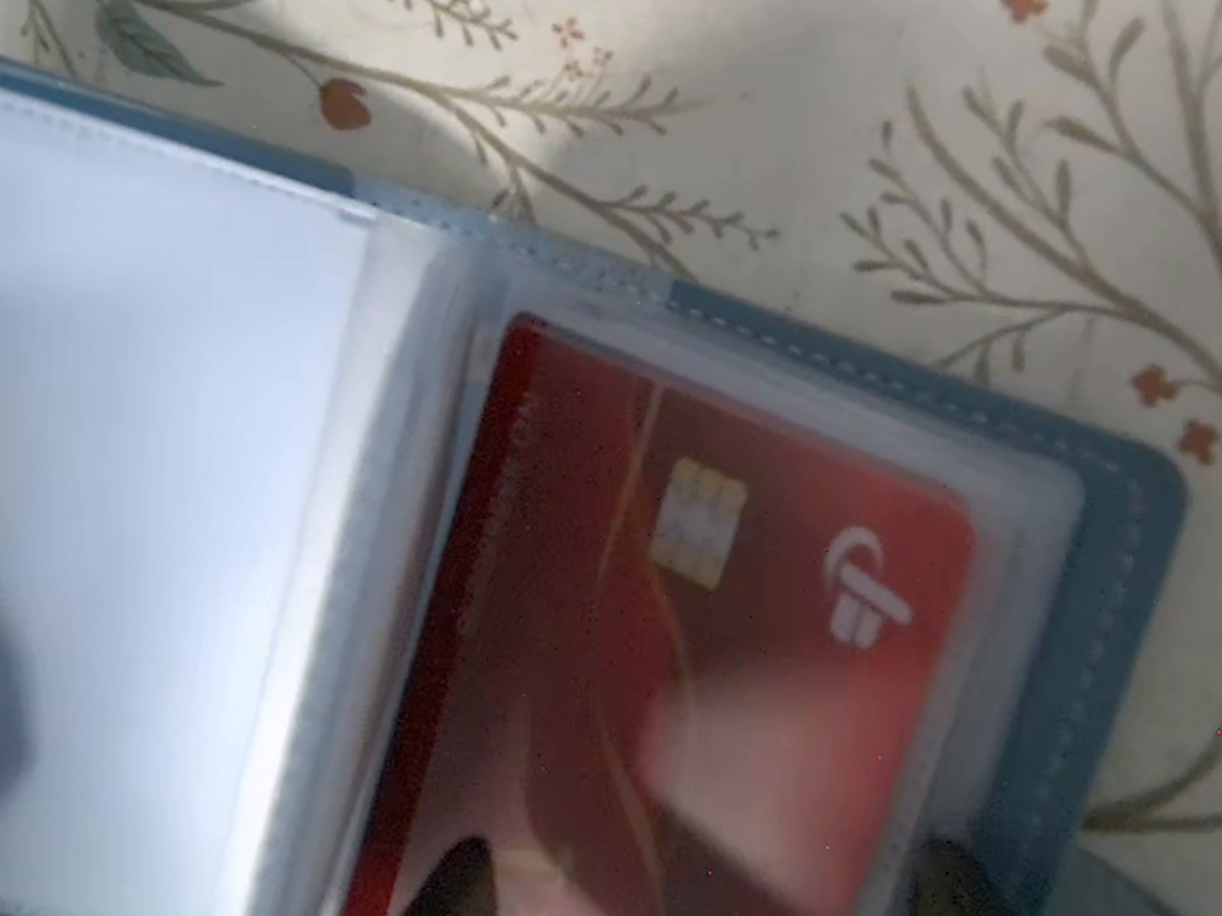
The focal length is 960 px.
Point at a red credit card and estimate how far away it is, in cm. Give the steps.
Location: (696, 581)
Endpoints: (397, 723), (868, 874)
Apparent size = √((868 - 397)² + (874 - 723)²) = 495 px
Real size ≈ 5.5 cm
Distance from the camera = focal length · real size / apparent size = 960 · 5.5 / 495 = 10.7 cm
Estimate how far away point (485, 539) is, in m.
0.107
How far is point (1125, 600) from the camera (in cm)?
9.9
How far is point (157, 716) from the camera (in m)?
0.118
